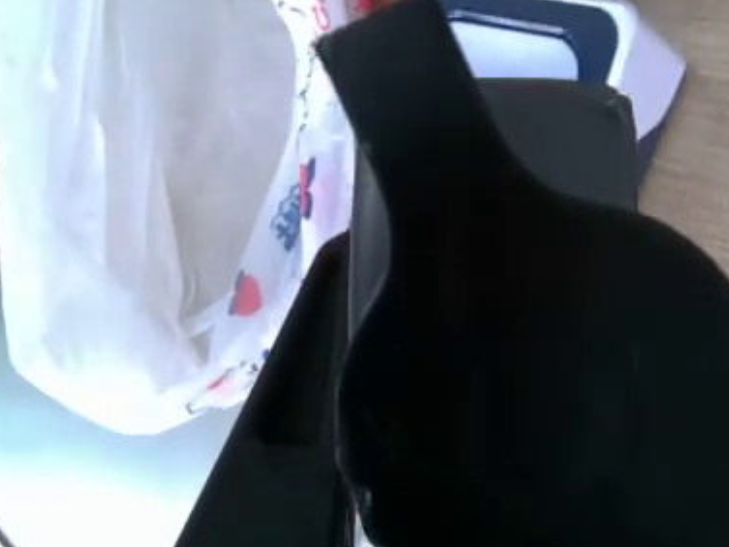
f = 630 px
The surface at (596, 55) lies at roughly 0.20 metres from the camera.
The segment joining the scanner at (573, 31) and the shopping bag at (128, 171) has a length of 0.31 metres.
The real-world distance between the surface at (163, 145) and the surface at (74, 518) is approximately 1.74 metres.
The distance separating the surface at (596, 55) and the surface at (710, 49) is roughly 0.07 metres.
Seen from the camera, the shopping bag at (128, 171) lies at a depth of 0.42 metres.
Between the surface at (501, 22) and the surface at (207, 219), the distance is 0.26 metres.
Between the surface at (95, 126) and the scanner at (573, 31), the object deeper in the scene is the surface at (95, 126).
